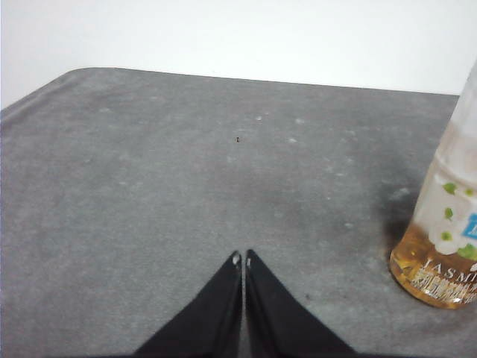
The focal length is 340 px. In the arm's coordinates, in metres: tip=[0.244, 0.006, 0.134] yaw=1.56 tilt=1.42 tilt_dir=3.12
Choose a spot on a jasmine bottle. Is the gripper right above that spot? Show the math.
Jasmine bottle: at (448, 224)
Where the gripper would land: below the picture
Offset right in the picture: about 0.125 m
Offset up in the picture: about 0.074 m
Picture right, in the arm's axes = (cos(yaw), sin(yaw)) = (cos(1.56), sin(1.56)) = (0.011, 1.000)
Picture up, in the arm's axes = (-sin(yaw), cos(yaw)) = (-1.000, 0.011)
Move = offset right * picture right + offset up * picture up = 0.125 * (0.011, 1.000) + 0.074 * (-1.000, 0.011) = (-0.073, 0.126) m
Goal = tip + move = (0.244, 0.006) + (-0.073, 0.126) = (0.171, 0.132) m
Length of the move = sqrt((-0.073)^2 + 0.126^2) = 0.146 m
Lined up (within 0.02 m)? 0.146 >= 0.02, so no
